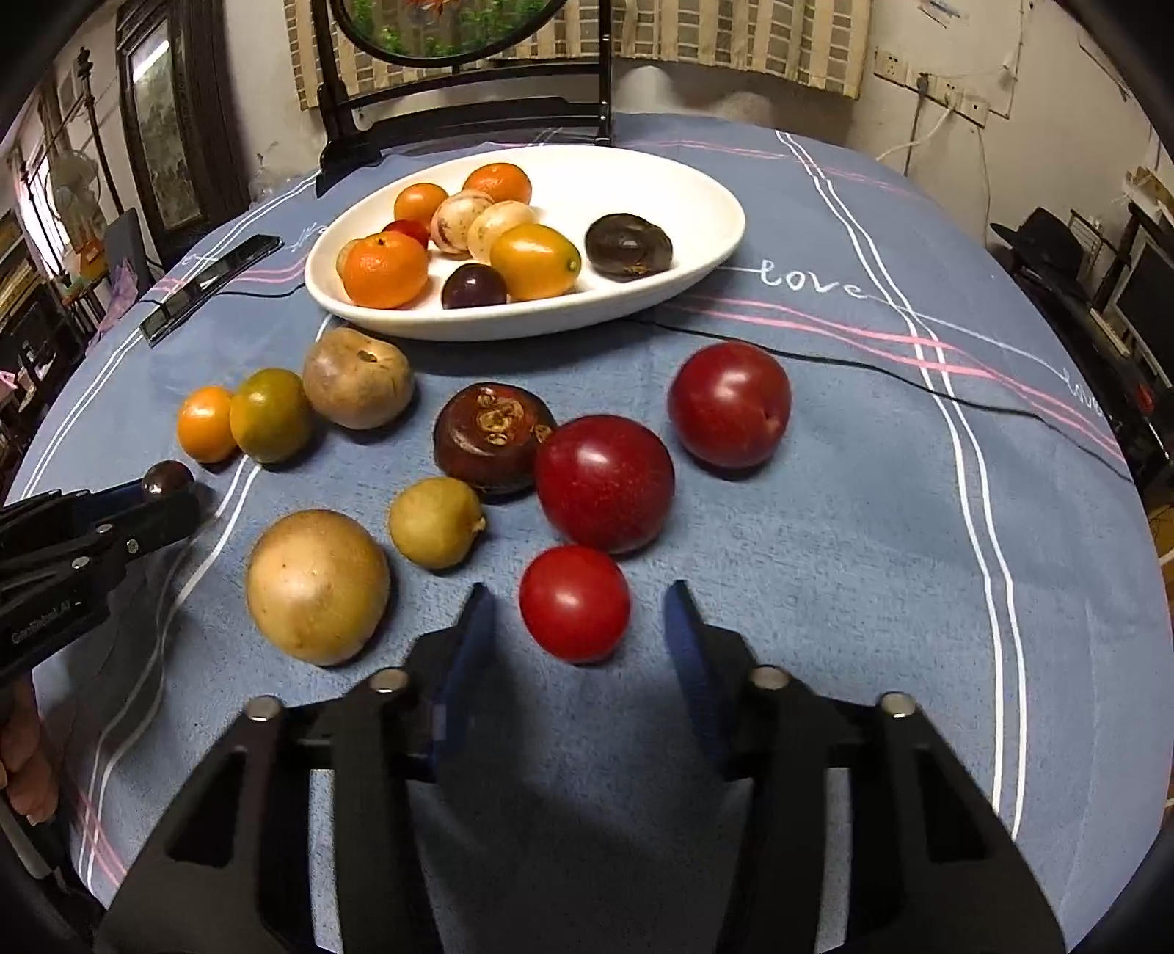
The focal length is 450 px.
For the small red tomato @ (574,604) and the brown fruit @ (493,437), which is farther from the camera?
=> The brown fruit.
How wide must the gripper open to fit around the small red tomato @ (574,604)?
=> Approximately 2.9 centimetres.
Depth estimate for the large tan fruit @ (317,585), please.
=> Approximately 9.8 centimetres.
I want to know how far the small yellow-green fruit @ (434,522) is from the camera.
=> Approximately 11.8 centimetres.
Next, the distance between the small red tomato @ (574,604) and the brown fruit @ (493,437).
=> Approximately 6.1 centimetres.
